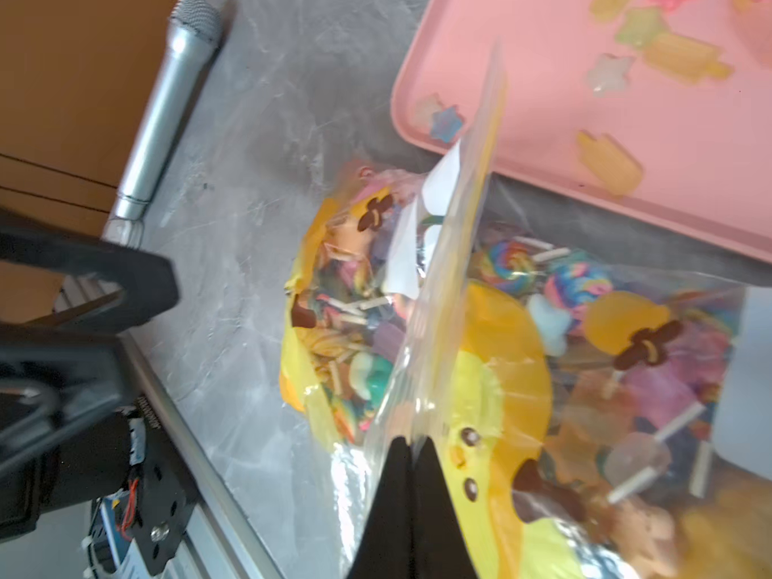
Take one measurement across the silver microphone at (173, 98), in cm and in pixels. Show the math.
True size ≈ 23.3 cm
Opposite edges: (137, 220), (203, 0)
Apparent size = √((203 − 137)² + (220 − 0)²) = 230 px
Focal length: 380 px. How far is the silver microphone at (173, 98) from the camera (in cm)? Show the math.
Depth = focal length × true size / apparent size = 380 × 23.3 / 230 = 38.5 cm
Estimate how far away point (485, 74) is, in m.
0.229
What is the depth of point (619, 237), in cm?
17.6
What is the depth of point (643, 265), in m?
0.169
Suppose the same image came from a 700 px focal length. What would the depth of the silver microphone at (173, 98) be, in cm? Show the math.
Depth = focal length × true size / apparent size = 700 × 23.3 / 230 = 70.9 cm
